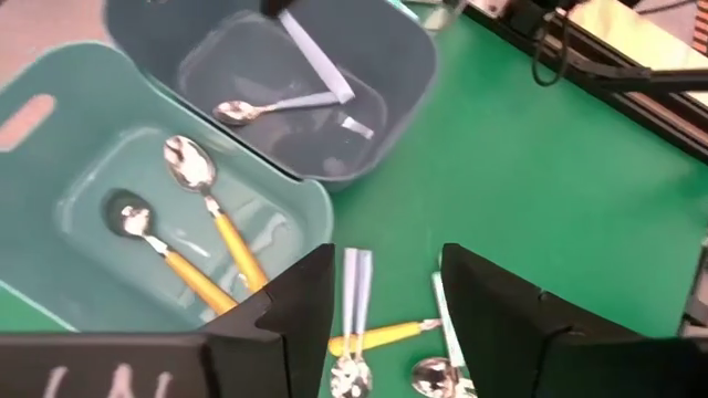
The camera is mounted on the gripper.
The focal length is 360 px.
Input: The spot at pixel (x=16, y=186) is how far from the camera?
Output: Depth: 311 millimetres.
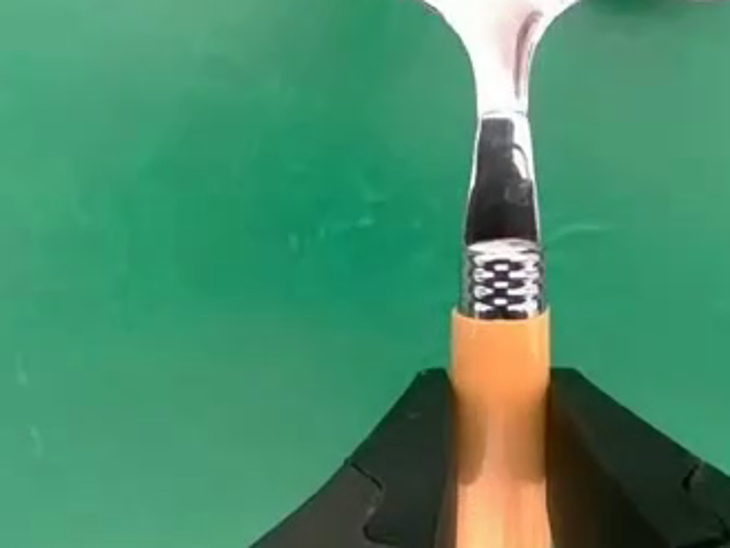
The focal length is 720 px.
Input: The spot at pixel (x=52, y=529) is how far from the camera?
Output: Depth: 177 millimetres.
